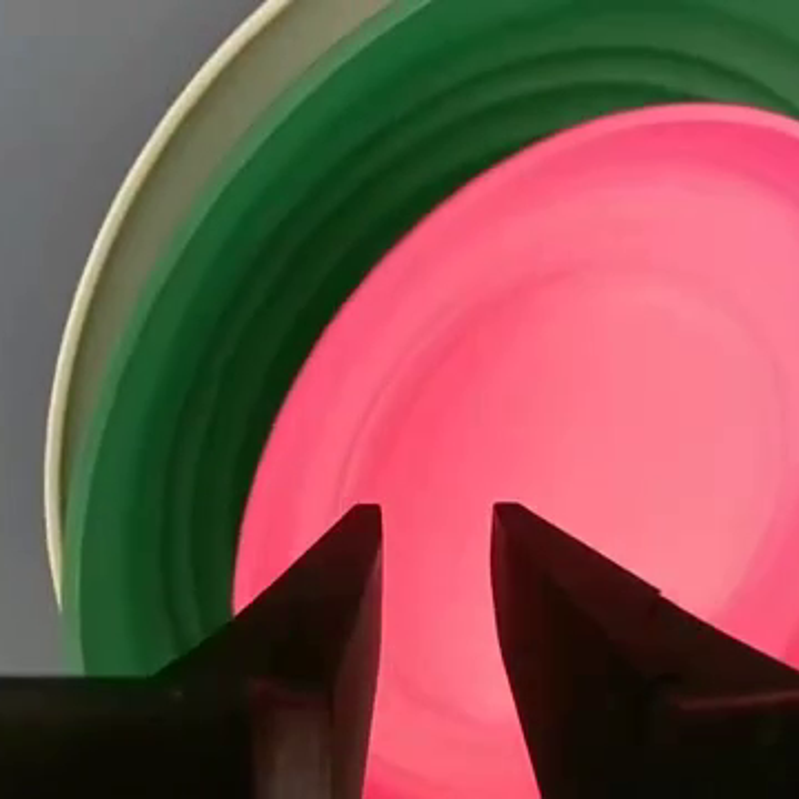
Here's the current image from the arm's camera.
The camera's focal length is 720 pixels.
How far would my fingertips travel in a straight line to get to the green plate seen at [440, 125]?
My estimate: 7.5 centimeters.
